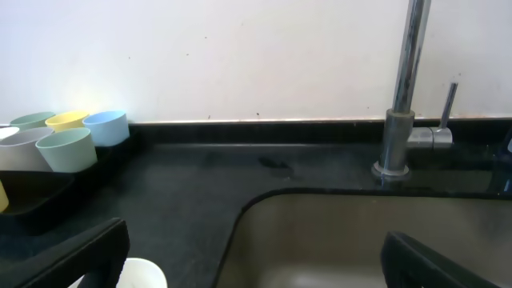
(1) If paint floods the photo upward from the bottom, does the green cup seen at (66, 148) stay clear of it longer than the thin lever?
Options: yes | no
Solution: no
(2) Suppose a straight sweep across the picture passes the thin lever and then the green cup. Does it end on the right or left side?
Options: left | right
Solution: left
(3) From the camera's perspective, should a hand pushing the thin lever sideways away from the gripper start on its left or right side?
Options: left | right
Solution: left
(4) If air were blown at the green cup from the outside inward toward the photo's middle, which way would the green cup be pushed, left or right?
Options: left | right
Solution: right
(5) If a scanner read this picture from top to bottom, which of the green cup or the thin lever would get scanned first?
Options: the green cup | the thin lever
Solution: the thin lever
